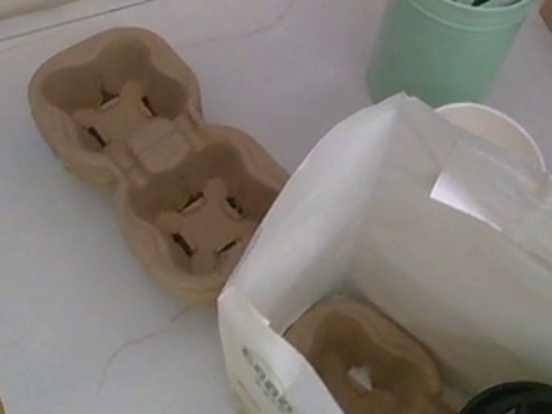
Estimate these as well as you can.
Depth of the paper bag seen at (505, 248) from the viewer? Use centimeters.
about 30.9 cm
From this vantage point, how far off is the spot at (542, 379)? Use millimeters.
about 378 mm
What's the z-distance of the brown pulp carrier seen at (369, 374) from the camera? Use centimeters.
about 47.5 cm
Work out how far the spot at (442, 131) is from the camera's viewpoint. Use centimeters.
about 27.1 cm
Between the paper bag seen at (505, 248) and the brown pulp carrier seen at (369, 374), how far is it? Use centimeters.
about 19.5 cm
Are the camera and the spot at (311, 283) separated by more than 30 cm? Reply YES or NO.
YES
